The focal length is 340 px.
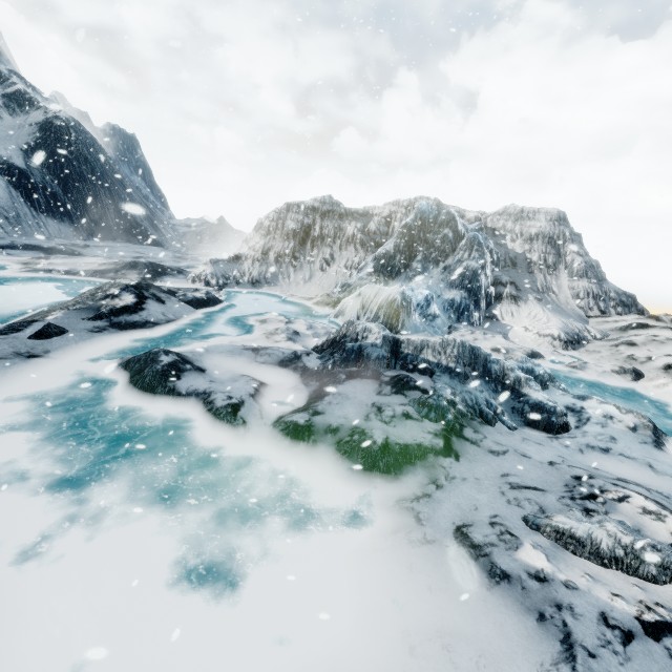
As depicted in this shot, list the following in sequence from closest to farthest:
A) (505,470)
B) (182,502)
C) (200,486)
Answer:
(182,502) → (200,486) → (505,470)

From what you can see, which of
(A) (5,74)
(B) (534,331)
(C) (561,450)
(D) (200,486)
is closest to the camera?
(D) (200,486)

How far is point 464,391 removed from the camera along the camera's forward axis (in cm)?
605

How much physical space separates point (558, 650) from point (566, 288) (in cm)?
1680

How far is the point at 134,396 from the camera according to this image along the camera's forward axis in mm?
5512

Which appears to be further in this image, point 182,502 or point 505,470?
point 505,470

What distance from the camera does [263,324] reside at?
33.7ft

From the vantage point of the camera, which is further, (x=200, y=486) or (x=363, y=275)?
(x=363, y=275)

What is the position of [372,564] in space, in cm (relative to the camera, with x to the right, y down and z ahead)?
(35, 218, 320)

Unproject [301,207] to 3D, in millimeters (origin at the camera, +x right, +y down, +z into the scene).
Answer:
(-1988, -7495, 19578)

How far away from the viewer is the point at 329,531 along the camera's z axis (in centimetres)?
363

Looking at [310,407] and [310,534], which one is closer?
[310,534]

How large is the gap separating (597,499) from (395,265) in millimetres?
12905

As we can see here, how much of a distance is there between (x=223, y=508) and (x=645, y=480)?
5788 millimetres

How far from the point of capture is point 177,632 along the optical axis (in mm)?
2629

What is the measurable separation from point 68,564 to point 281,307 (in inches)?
461

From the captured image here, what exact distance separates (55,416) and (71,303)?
5.12 m

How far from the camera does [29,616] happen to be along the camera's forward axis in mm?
2578

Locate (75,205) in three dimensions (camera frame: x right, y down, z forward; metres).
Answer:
(-21.71, -10.88, 27.95)

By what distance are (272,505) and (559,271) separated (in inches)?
695

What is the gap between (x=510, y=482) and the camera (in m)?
4.23

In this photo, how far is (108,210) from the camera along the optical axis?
98.9 ft

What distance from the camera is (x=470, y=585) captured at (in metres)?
2.99
